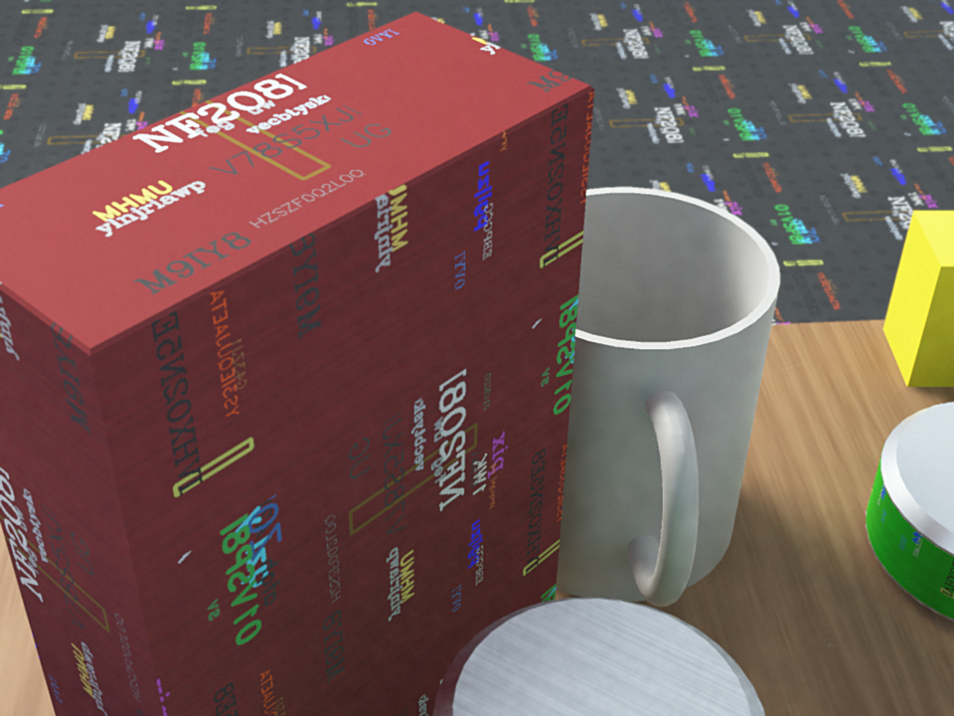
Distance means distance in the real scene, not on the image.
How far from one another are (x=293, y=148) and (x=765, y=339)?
17.6cm

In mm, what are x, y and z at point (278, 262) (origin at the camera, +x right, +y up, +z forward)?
(-38, 18, 262)

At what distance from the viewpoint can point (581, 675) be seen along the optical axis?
0.889 ft

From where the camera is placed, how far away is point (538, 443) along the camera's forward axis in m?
0.37

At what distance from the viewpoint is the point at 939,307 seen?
0.51m

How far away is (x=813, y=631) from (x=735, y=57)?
2582mm

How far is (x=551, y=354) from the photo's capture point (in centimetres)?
35.7

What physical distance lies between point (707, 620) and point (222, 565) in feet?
0.66

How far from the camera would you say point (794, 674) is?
0.42 metres

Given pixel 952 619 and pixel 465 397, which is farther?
pixel 952 619

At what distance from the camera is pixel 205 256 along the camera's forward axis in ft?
0.85

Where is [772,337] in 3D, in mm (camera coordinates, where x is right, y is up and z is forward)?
(121, 8, 559)

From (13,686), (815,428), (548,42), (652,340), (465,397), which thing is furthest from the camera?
(548,42)

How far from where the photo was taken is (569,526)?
0.43 m

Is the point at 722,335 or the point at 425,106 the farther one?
the point at 722,335

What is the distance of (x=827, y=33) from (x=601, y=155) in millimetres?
759

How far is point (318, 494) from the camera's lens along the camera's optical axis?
0.31 m
